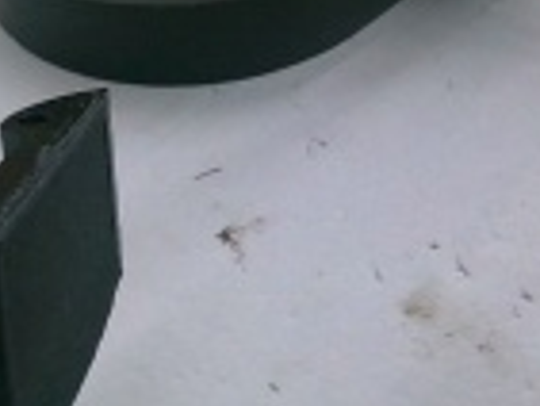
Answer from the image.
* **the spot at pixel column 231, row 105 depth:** 248 mm.
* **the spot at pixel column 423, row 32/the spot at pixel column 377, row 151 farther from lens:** The spot at pixel column 423, row 32.
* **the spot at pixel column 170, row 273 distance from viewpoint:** 208 mm.
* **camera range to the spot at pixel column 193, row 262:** 210 mm.
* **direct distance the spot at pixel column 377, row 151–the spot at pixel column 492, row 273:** 49 mm.
